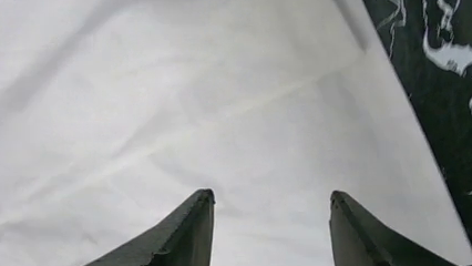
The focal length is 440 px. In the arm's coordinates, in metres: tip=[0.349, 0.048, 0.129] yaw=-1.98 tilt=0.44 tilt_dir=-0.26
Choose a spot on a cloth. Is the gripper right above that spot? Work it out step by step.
Cloth: at (135, 43)
Spot straight below the gripper: (285, 94)
Offset right in the image ≈ -0.085 m
Offset up in the image ≈ 0.031 m
Image right, in the arm's axes = (cos(yaw), sin(yaw)) = (cos(-1.98), sin(-1.98)) = (-0.398, -0.917)
Image up, in the arm's axes = (-sin(yaw), cos(yaw)) = (0.917, -0.398)
Move = offset right × image right + offset up × image up = -0.085 × (-0.398, -0.917) + 0.031 × (0.917, -0.398) = (0.062, 0.066) m
New position = tip + move = (0.349, 0.048) + (0.062, 0.066) = (0.411, 0.114) m
Length of the move = √(0.062² + 0.066²) = 0.091 m
Lined up (within 0.02 m)? 0.091 ≥ 0.02, so no
